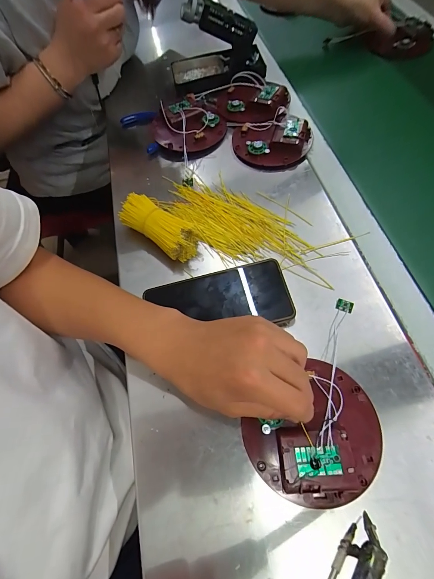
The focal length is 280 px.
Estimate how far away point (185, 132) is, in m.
0.43
